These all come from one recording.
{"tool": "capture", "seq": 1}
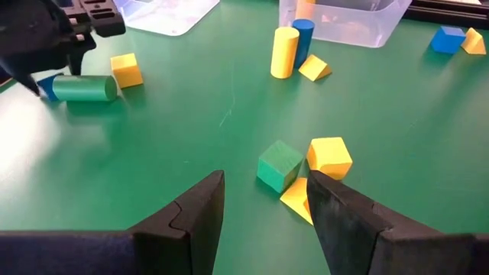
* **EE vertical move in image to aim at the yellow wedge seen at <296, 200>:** down
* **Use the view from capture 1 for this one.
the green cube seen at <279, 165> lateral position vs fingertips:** 1.8 cm right
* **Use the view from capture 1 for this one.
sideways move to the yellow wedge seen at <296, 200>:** 3.4 cm right
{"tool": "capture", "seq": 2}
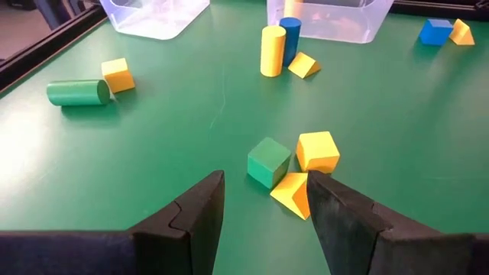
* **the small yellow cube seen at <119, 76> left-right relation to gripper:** left
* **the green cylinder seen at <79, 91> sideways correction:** 21.4 cm left
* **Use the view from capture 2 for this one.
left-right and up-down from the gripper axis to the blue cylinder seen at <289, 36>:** 4.7 cm right, 7.2 cm up
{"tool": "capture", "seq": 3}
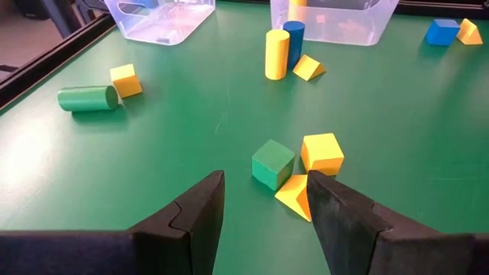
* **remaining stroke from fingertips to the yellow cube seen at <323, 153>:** 11.3 cm
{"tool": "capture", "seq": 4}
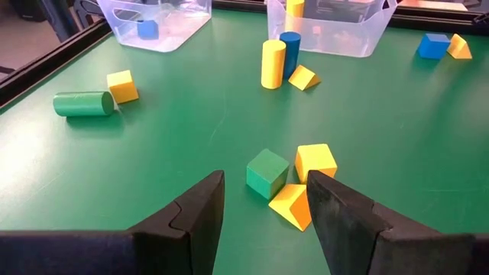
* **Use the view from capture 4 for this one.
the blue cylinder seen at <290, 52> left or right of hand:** right
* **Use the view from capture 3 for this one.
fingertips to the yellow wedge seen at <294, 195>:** 11.6 cm
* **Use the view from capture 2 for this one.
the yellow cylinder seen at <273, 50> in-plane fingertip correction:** 2.4 cm right, 5.5 cm up
